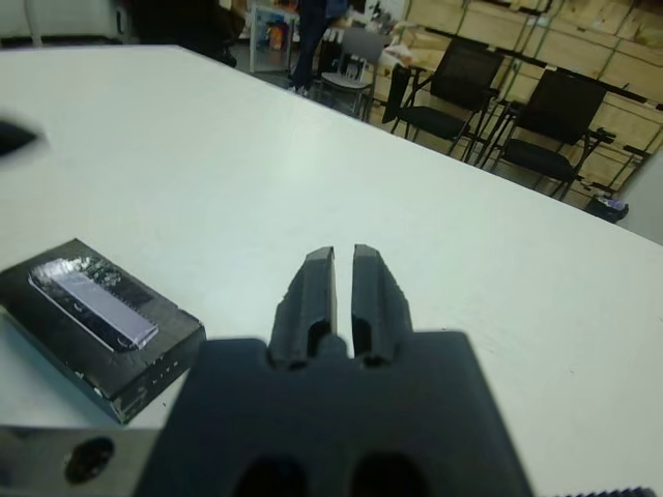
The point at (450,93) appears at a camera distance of two hundred eight centimetres.
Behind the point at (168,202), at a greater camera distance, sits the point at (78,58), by twenty-seven centimetres.
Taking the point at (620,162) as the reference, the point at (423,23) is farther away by forty-five centimetres.
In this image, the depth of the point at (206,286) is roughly twenty-two centimetres.
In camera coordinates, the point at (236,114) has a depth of fifty centimetres.
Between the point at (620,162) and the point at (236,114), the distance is two hundred twenty-six centimetres.
